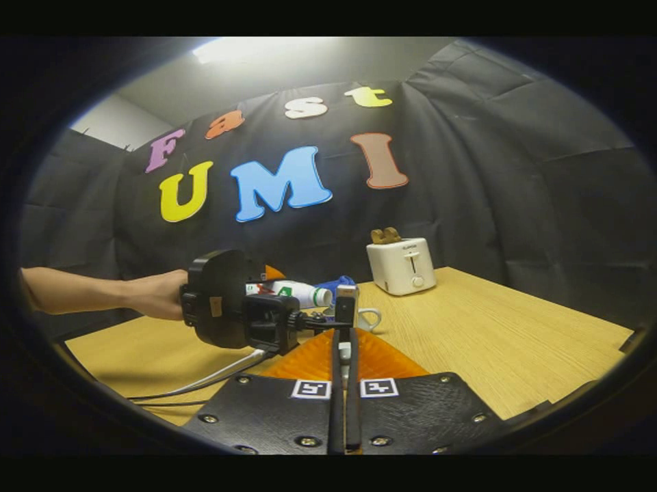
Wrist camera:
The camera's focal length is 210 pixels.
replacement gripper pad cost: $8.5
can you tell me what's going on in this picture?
a fisheye view over a gripper shows a wooden table with a white toaster and some other items, a person's arm reaching in from the left with a black device, and colorful letters on a black backdrop.
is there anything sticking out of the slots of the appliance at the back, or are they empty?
brown slices sticking out
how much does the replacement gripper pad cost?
$8.5
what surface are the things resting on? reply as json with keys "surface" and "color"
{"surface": "wooden table", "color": "light yellow-brown"}
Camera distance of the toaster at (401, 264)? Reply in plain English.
Along the camera's viewing axis, the toaster at (401, 264) is 47.4 centimetres out.
